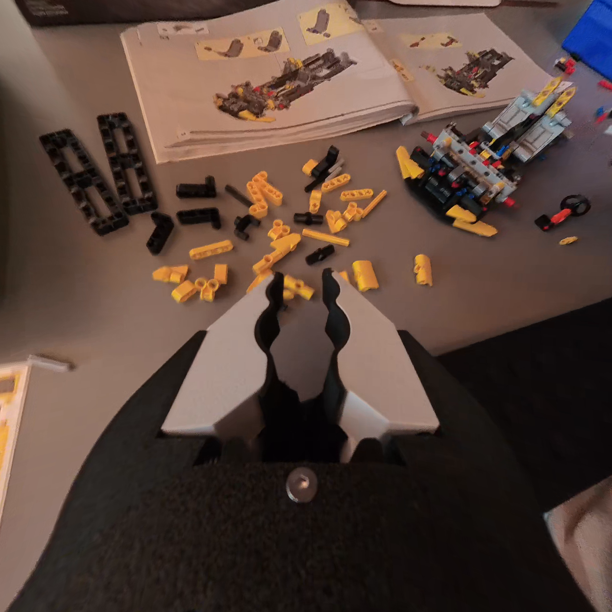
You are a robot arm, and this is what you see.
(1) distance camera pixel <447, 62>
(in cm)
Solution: 33.6 cm
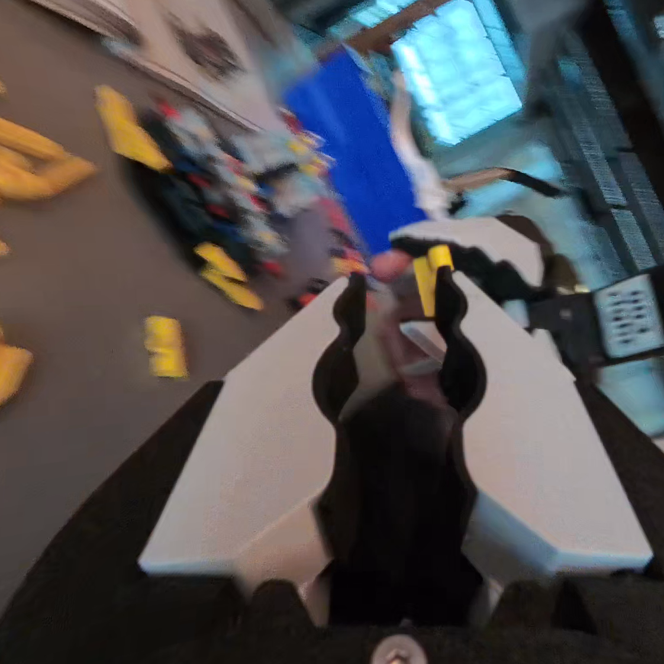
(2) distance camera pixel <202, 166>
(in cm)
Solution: 25.8 cm
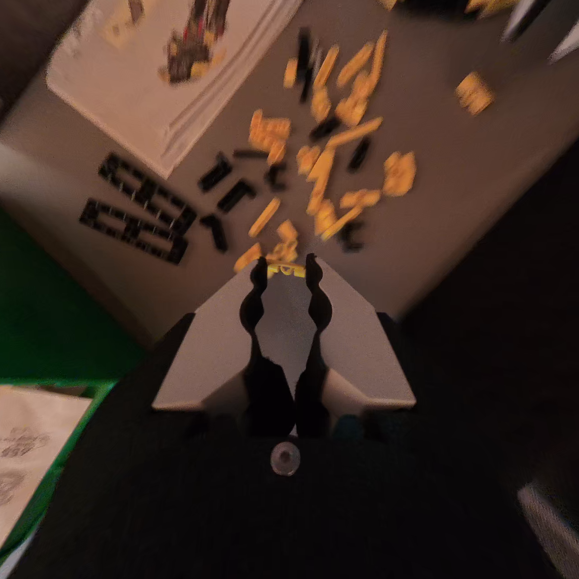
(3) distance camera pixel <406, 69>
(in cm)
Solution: 18.4 cm
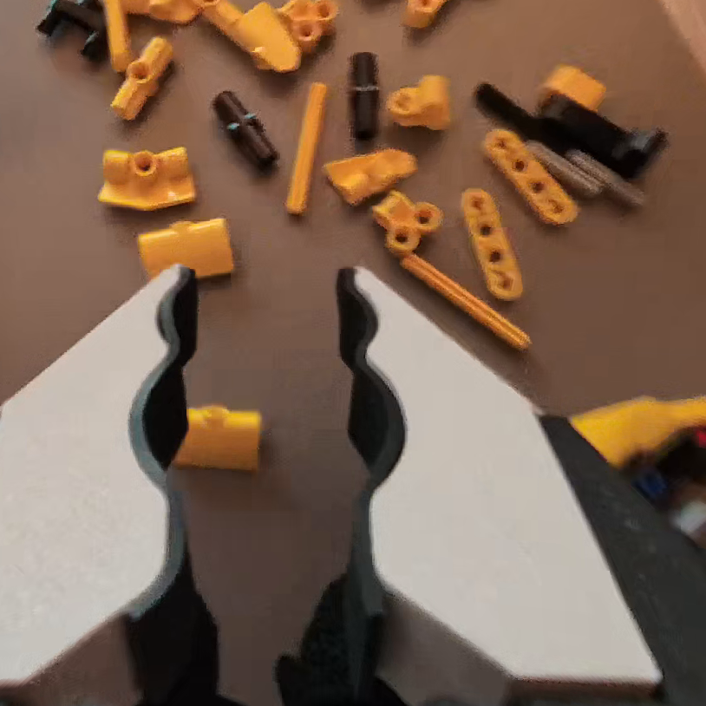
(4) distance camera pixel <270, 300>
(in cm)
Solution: 19.3 cm
